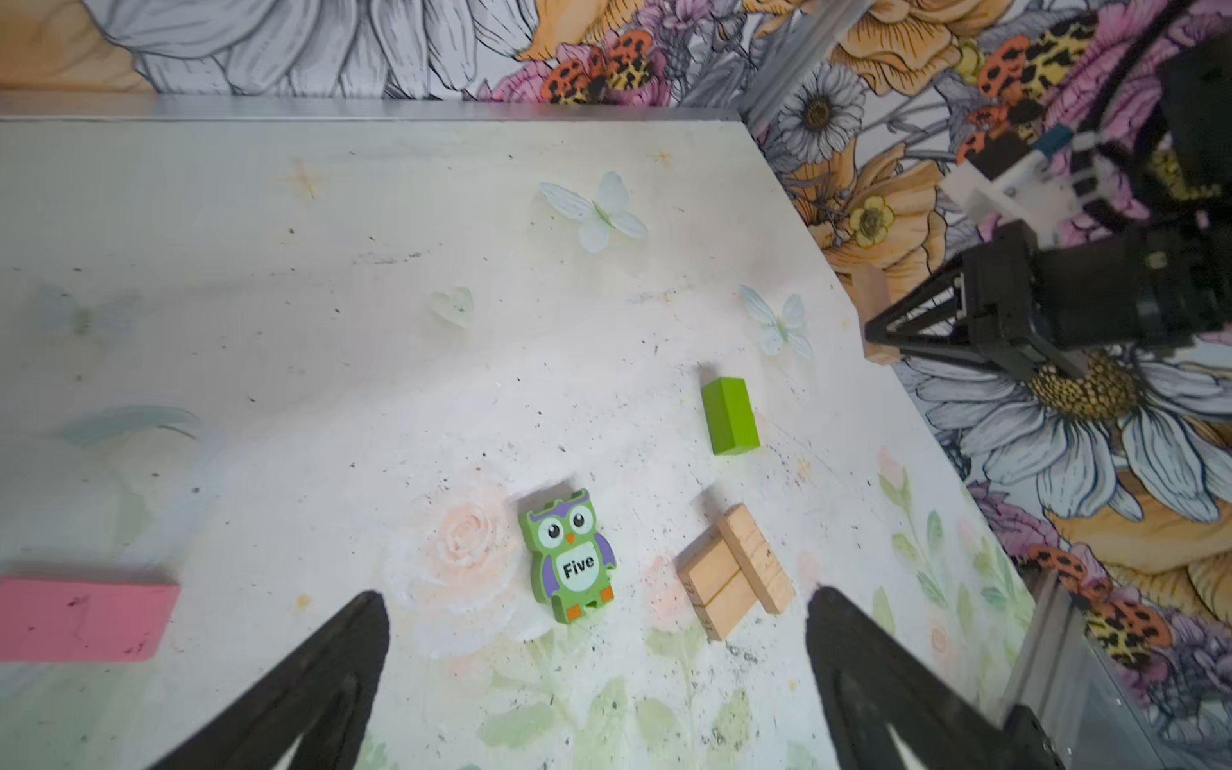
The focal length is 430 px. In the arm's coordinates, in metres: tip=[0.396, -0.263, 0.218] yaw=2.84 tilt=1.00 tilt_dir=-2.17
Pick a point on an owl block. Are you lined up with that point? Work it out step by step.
Owl block: at (575, 557)
Spot straight below the gripper: (455, 615)
Error right in the image ≈ 0.068 m
Error up in the image ≈ 0.031 m
Image right, in the arm's axes = (cos(yaw), sin(yaw)) = (cos(2.84), sin(2.84)) = (-0.955, 0.297)
Image up, in the arm's axes = (-sin(yaw), cos(yaw)) = (-0.297, -0.955)
Move = error right * image right + error up * image up = 0.068 * (-0.955, 0.297) + 0.031 * (-0.297, -0.955) = (-0.074, -0.009) m
Goal = tip + move = (0.396, -0.263) + (-0.074, -0.009) = (0.322, -0.272) m
Length of the move = sqrt((-0.074)^2 + (-0.009)^2) = 0.075 m
Lined up (within 0.02 m)? 0.075 >= 0.02, so no
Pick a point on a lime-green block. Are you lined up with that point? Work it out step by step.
Lime-green block: at (725, 396)
Spot straight below the gripper: (455, 615)
Error right in the image ≈ 0.204 m
Error up in the image ≈ 0.157 m
Image right, in the arm's axes = (cos(yaw), sin(yaw)) = (cos(2.84), sin(2.84)) = (-0.955, 0.297)
Image up, in the arm's axes = (-sin(yaw), cos(yaw)) = (-0.297, -0.955)
Move = error right * image right + error up * image up = 0.204 * (-0.955, 0.297) + 0.157 * (-0.297, -0.955) = (-0.241, -0.089) m
Goal = tip + move = (0.396, -0.263) + (-0.241, -0.089) = (0.155, -0.352) m
Length of the move = sqrt((-0.241)^2 + (-0.089)^2) = 0.257 m
Lined up (within 0.02 m)? 0.257 >= 0.02, so no
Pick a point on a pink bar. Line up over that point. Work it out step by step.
Pink bar: at (117, 613)
Spot straight below the gripper: (455, 615)
Error right in the image ≈ -0.148 m
Error up in the image ≈ 0.003 m
Image right, in the arm's axes = (cos(yaw), sin(yaw)) = (cos(2.84), sin(2.84)) = (-0.955, 0.297)
Image up, in the arm's axes = (-sin(yaw), cos(yaw)) = (-0.297, -0.955)
Move = error right * image right + error up * image up = -0.148 * (-0.955, 0.297) + 0.003 * (-0.297, -0.955) = (0.140, -0.047) m
Goal = tip + move = (0.396, -0.263) + (0.140, -0.047) = (0.536, -0.310) m
Length of the move = sqrt(0.140^2 + (-0.047)^2) = 0.148 m
Lined up before moving (within 0.02 m)? 0.148 >= 0.02, so no
